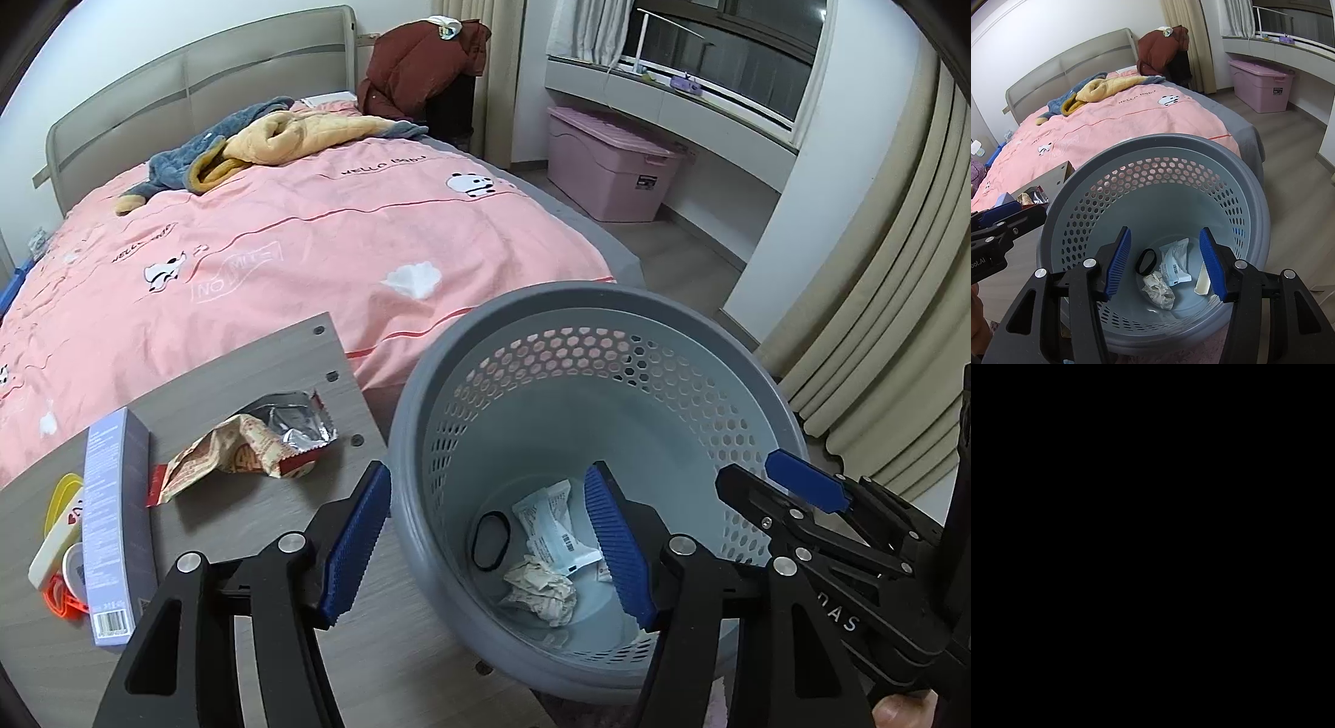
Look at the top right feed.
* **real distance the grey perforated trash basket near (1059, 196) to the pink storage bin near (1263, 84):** 167.2 cm
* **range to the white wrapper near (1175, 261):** 32.2 cm
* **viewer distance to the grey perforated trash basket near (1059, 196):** 21.8 cm
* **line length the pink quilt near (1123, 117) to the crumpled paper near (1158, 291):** 51.2 cm
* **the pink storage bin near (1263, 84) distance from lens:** 110.7 cm
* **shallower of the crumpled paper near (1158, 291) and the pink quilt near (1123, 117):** The crumpled paper
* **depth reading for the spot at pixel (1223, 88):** 179.0 cm
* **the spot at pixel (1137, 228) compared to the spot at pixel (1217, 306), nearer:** The spot at pixel (1217, 306)
